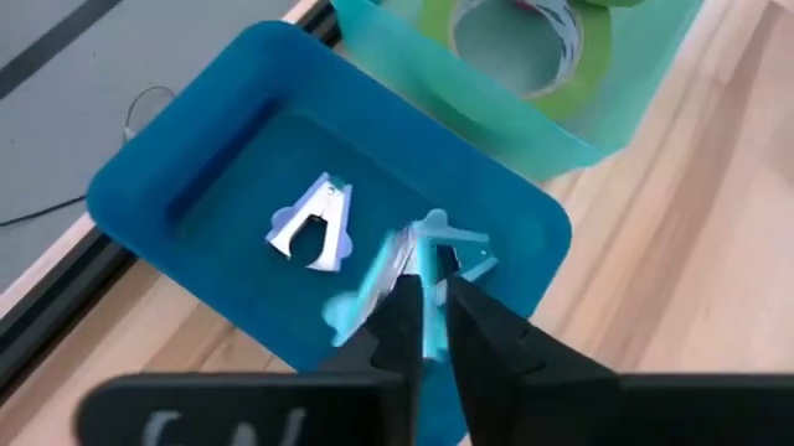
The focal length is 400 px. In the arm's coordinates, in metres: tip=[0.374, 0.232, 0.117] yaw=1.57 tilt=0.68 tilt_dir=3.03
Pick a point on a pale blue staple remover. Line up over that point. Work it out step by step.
Pale blue staple remover: pixel (422, 254)
Going straight down, the gripper lands at: (400, 330)
Gap right in the image: about 0.003 m
Gap up in the image: about 0.025 m
Image right, in the arm's axes = (cos(yaw), sin(yaw)) = (cos(1.57), sin(1.57)) = (0.001, 1.000)
Image up, in the arm's axes = (-sin(yaw), cos(yaw)) = (-1.000, 0.001)
Move = gap right * image right + gap up * image up = 0.003 * (0.001, 1.000) + 0.025 * (-1.000, 0.001) = (-0.025, 0.003) m
Goal = tip + move = (0.374, 0.232) + (-0.025, 0.003) = (0.349, 0.235) m
Distance to move = sqrt((-0.025)^2 + 0.003^2) = 0.025 m
Lined up already (within 0.02 m)? 0.025 >= 0.02, so no
